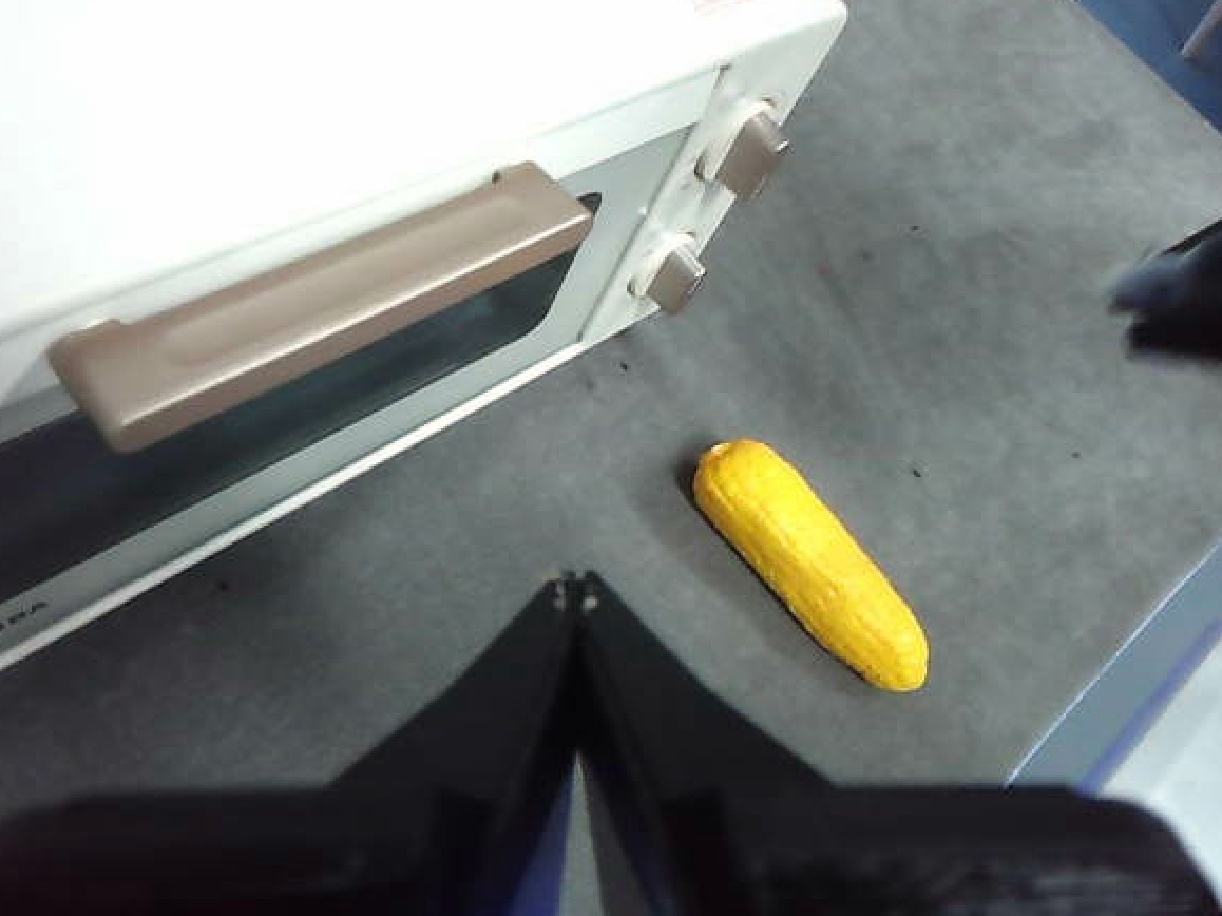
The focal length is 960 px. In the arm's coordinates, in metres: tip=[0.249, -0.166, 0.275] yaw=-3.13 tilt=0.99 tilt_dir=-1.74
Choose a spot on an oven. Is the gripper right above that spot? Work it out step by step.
Oven: pixel (307, 74)
Where the gripper would land: below the image
Gap right in the image ≈ -0.058 m
Gap up in the image ≈ 0.167 m
Image right, in the arm's axes = (cos(yaw), sin(yaw)) = (cos(-3.13), sin(-3.13)) = (-1.000, -0.012)
Image up, in the arm's axes = (-sin(yaw), cos(yaw)) = (0.012, -1.000)
Move = gap right · image right + gap up · image up = -0.058 · (-1.000, -0.012) + 0.167 · (0.012, -1.000) = (0.060, -0.166) m
New position = tip + move = (0.249, -0.166) + (0.060, -0.166) = (0.309, -0.332) m
Length of the move = √(0.060² + (-0.166)²) = 0.177 m
Lined up (within 0.02 m)? 0.177 ≥ 0.02, so no
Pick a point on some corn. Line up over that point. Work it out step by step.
Corn: pixel (811, 562)
Where the gripper would land: below the image
Gap right in the image ≈ 0.172 m
Gap up in the image ≈ 0.144 m
Image right, in the arm's axes = (cos(yaw), sin(yaw)) = (cos(-3.13), sin(-3.13)) = (-1.000, -0.012)
Image up, in the arm's axes = (-sin(yaw), cos(yaw)) = (0.012, -1.000)
Move = gap right · image right + gap up · image up = 0.172 · (-1.000, -0.012) + 0.144 · (0.012, -1.000) = (-0.170, -0.146) m
New position = tip + move = (0.249, -0.166) + (-0.170, -0.146) = (0.079, -0.312) m
Length of the move = √((-0.170)² + (-0.146)²) = 0.224 m
Lined up already (within 0.02 m)? 0.224 ≥ 0.02, so no
